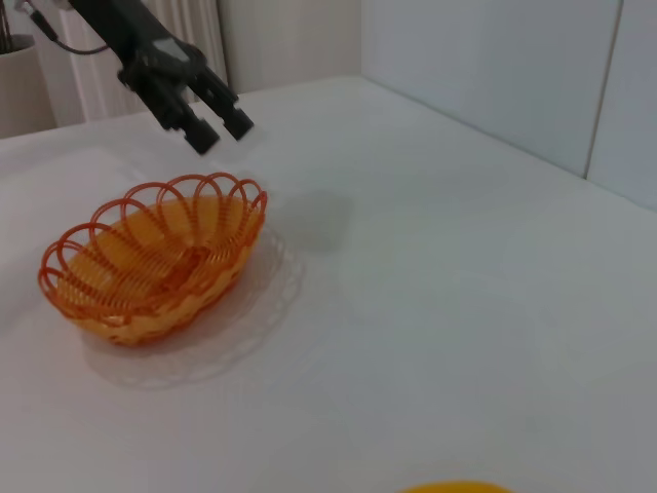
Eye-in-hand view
What depth does the camera see the basket located at x=152, y=258 at? Maybe 44.5 centimeters.
Give the 3D distance separating the surface at x=627, y=251 and the basket located at x=152, y=258. Straight line: 33.8 centimeters.
Does the surface at x=242, y=404 lie beyond 71 centimeters of the camera? Yes or no? no
Can you tell how far the surface at x=291, y=145 is from the camera? Maybe 63.9 centimeters.
dist the surface at x=191, y=236 to the surface at x=242, y=404? 16.6 centimeters or so.
I want to know how far the surface at x=627, y=251 is from the camera. The depth is 44.6 centimeters.
